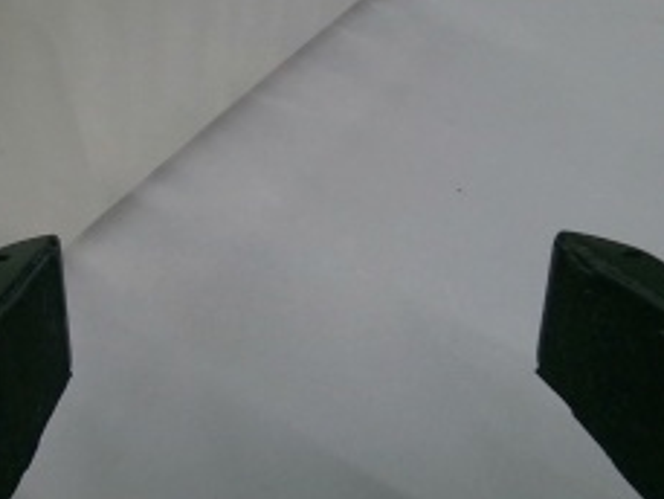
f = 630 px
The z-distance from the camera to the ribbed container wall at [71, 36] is 0.11 m.
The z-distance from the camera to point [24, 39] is 0.10 m.
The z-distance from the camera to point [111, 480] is 0.12 m.
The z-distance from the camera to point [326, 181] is 0.19 m.
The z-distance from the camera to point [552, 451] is 0.14 m.
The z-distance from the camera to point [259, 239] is 0.17 m.
